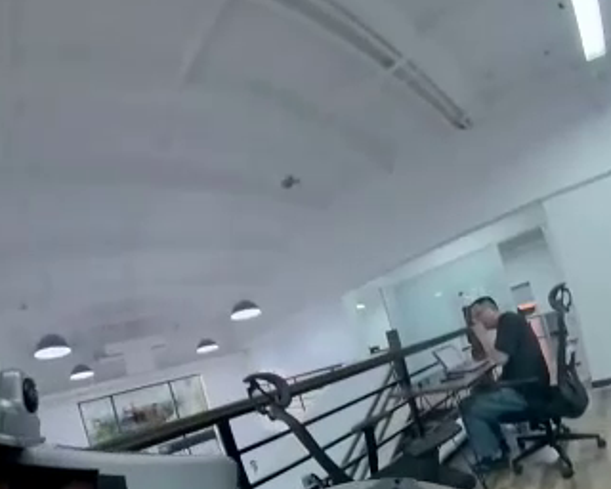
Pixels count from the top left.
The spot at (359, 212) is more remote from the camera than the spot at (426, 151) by eighty-nine centimetres.
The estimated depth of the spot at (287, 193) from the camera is four hundred sixty-five centimetres.
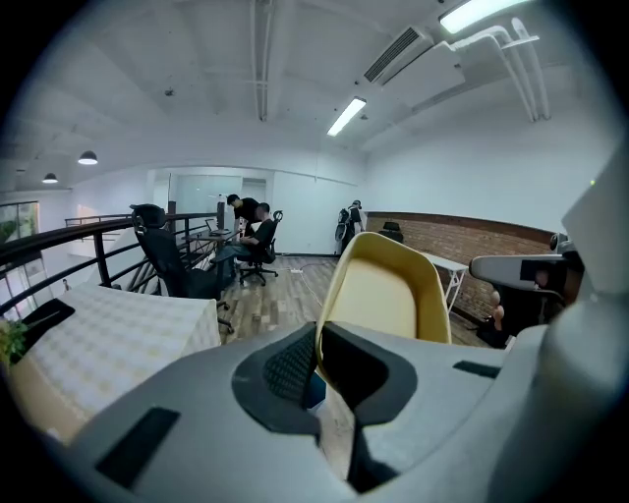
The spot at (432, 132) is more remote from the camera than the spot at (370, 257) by one hundred sixty-eight centimetres.
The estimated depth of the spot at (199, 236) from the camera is one hundred seventy centimetres.
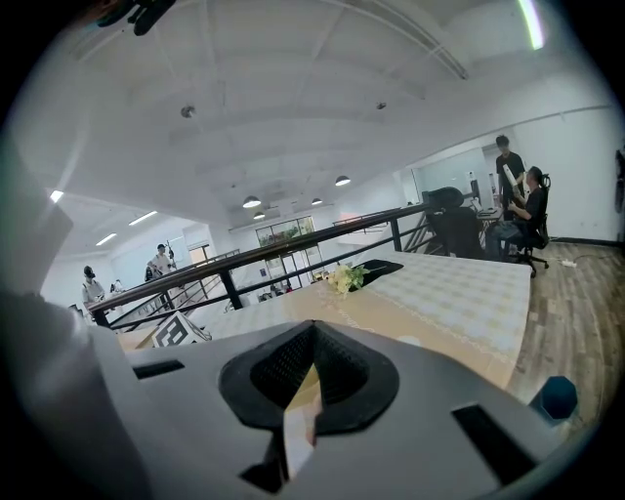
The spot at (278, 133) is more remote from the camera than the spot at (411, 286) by two hundred sixty centimetres.
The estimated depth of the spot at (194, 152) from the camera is two hundred sixty centimetres.
